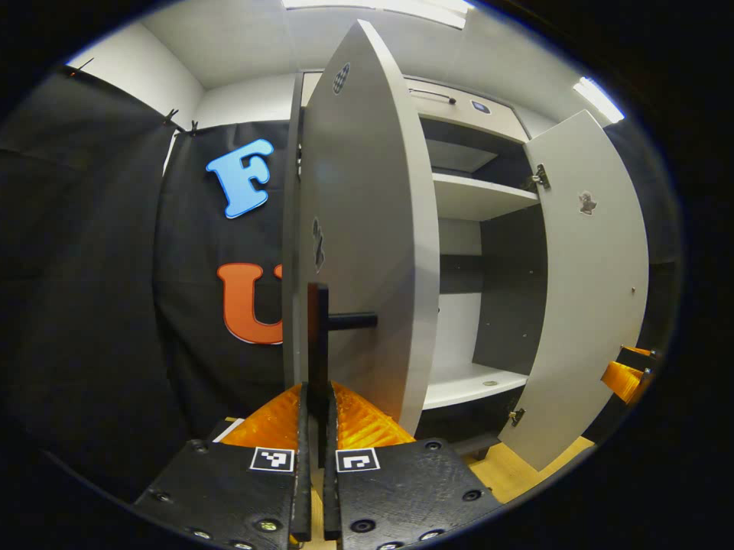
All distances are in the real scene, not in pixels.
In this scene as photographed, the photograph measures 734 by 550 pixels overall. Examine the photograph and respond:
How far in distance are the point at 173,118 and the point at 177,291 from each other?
774mm

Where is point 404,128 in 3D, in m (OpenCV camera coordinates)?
(0.023, -0.084, 0.104)

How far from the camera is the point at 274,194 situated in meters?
0.730

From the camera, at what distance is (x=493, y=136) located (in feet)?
1.243

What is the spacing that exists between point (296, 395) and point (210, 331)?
2.432ft

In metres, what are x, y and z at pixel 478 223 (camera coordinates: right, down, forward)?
(0.336, -0.171, 0.663)

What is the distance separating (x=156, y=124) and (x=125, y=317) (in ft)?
2.473

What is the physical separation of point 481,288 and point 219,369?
897 mm

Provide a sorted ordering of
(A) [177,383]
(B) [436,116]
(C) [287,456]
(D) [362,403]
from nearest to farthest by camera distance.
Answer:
(C) [287,456] < (D) [362,403] < (B) [436,116] < (A) [177,383]

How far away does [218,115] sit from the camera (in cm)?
67.6

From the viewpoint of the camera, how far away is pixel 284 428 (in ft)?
0.251

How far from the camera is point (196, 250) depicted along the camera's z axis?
2.150ft

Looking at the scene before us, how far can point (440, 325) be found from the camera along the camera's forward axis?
2.171ft

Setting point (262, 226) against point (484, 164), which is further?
point (262, 226)

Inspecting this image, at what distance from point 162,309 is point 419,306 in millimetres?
858

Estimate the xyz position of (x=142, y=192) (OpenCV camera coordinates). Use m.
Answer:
(-0.672, -0.303, 0.471)

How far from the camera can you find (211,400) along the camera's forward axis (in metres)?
0.655

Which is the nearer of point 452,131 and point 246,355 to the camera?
point 452,131

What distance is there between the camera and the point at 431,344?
0.350 ft

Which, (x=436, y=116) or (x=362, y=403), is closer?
(x=362, y=403)

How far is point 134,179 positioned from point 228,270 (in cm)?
48.1

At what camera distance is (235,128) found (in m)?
0.688

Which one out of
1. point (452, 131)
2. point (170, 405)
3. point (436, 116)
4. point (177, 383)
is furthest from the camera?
point (177, 383)
